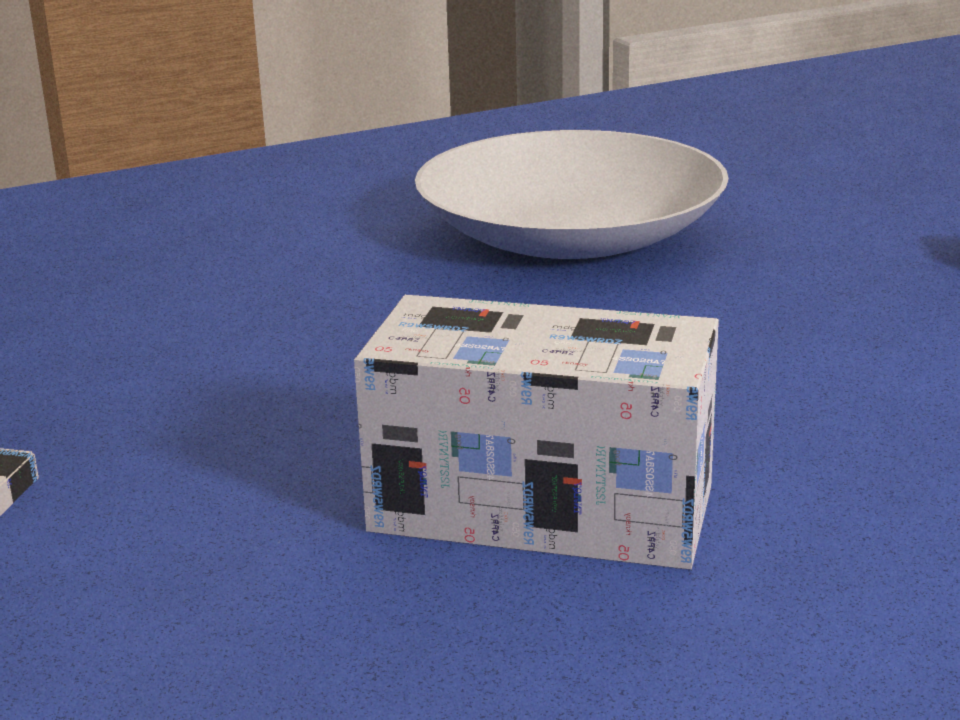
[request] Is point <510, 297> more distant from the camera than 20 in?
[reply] Yep.
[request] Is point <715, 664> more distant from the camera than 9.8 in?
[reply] Yep.
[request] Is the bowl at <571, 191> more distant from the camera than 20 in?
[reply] Yep.
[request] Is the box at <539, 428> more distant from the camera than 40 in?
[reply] Nope.
